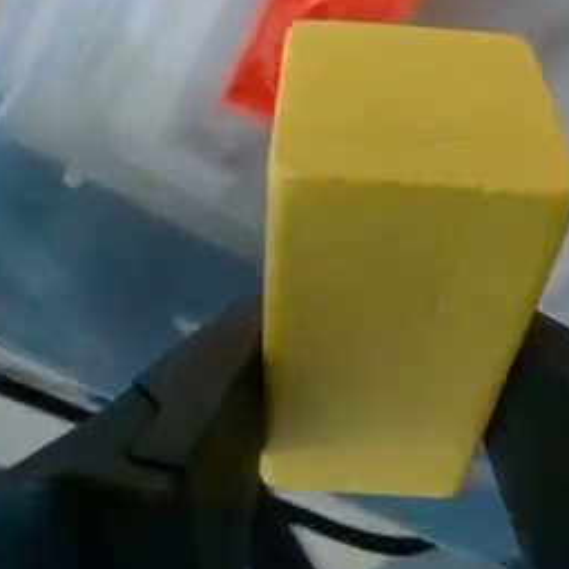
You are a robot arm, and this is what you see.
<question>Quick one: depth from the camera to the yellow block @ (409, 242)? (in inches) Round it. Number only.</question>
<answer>3</answer>
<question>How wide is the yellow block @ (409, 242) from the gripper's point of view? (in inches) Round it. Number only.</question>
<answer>1</answer>
